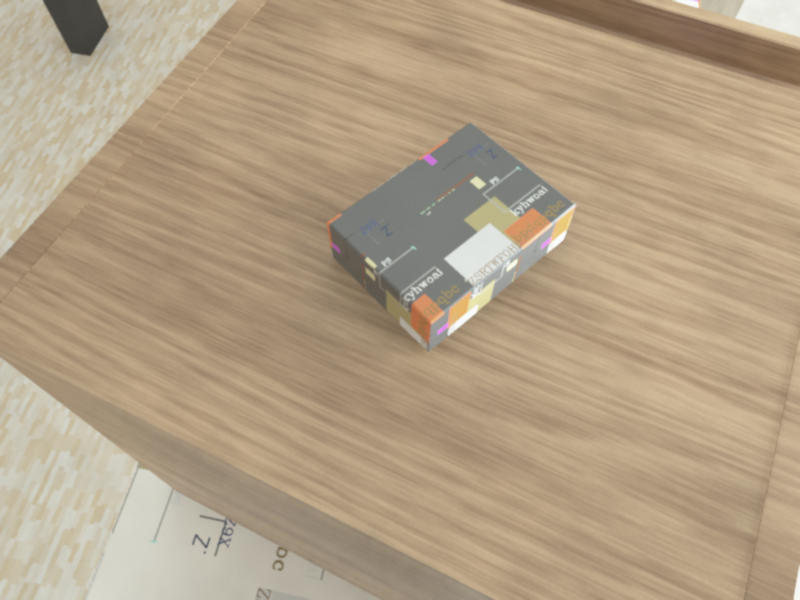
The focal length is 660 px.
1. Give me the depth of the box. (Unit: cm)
29.2
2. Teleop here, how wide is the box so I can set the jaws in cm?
9.5
